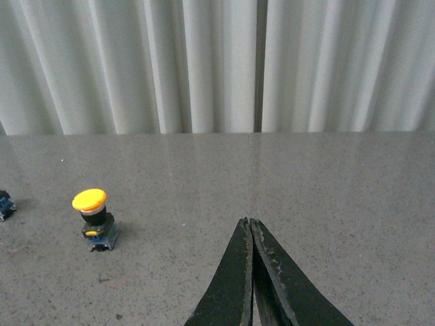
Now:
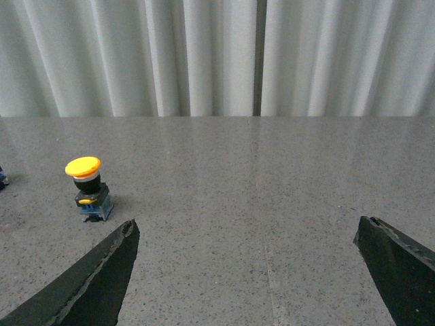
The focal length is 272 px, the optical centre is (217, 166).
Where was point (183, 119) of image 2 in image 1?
[185, 137]
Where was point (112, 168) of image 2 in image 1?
[116, 191]
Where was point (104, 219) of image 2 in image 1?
[110, 249]
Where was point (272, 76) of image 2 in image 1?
[272, 93]
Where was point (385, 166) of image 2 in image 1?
[384, 188]
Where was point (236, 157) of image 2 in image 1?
[237, 178]
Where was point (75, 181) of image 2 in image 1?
[82, 214]
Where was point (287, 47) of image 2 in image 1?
[287, 66]
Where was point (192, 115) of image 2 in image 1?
[194, 131]
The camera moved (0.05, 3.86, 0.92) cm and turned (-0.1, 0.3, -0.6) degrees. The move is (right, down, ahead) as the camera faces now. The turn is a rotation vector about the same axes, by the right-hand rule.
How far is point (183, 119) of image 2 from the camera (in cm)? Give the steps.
Same point in image 1: (185, 137)
Lens distortion: small
Without the rotation = (185, 137) rotated by (0.1, -0.3, 0.6) degrees = (184, 136)
Shift in y = 136 - 119 = 17 px
Pixels from centre = 136 - 166 = -30 px
Depth = (focal length * move down - pixels from centre * move ahead) / shift = (272 * 3.86 - (-30) * 0.92) / 17 = (1049.92 - (-27.6)) / 17 = 1077.52 / 17 = 63.4 cm
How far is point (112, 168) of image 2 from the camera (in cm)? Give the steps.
Same point in image 1: (116, 191)
Lens distortion: small
Without the rotation = (116, 191) rotated by (0.1, -0.3, 0.6) degrees = (114, 190)
Shift in y = 190 - 168 = 22 px
Pixels from centre = 190 - 166 = 24 px
Depth = (focal length * move down - pixels from centre * move ahead) / shift = (272 * 3.86 - 24 * 0.92) / 22 = (1049.92 - 22.08) / 22 = 1027.84 / 22 = 46.7 cm
